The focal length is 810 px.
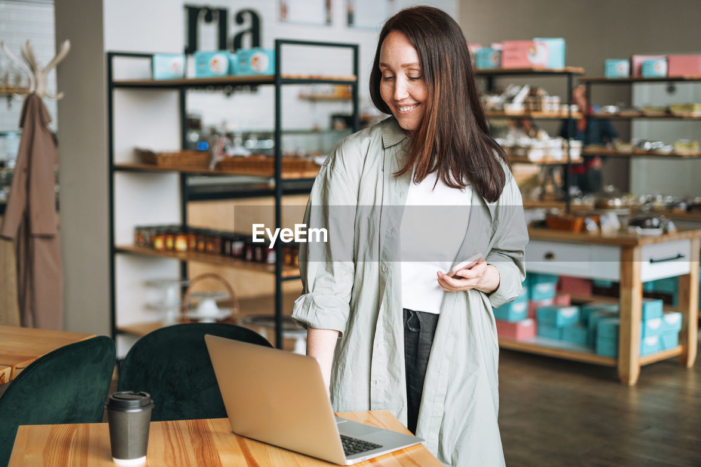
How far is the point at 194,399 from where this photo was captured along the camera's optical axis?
2341mm

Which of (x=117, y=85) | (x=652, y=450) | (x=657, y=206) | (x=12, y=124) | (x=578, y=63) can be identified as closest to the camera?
(x=652, y=450)

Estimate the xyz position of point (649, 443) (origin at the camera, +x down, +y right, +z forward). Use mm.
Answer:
(959, 1368, 3691)

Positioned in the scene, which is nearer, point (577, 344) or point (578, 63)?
point (577, 344)

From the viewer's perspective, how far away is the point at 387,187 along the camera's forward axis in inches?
66.2

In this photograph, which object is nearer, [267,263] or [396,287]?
[396,287]

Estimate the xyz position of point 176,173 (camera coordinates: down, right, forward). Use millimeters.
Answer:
(-365, -1058, 4904)

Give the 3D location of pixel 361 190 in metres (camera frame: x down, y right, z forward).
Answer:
(-0.09, 0.02, 1.68)

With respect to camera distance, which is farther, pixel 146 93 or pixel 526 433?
pixel 146 93

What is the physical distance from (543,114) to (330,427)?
472cm

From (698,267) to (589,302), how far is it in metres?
1.32

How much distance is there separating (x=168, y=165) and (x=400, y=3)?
7.29m

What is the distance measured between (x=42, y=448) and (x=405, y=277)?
0.78 metres

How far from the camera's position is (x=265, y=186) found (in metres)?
7.09

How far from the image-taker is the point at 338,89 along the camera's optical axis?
10085 mm

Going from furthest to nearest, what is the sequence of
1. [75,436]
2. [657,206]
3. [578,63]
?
[578,63] → [657,206] → [75,436]

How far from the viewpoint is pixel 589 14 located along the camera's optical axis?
987 centimetres

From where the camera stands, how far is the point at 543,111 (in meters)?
5.78

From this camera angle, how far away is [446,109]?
1610 millimetres

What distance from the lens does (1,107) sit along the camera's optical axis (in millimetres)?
7609

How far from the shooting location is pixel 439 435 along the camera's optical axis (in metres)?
1.69

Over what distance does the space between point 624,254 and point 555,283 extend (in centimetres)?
76

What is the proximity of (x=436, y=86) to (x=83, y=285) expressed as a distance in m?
3.79
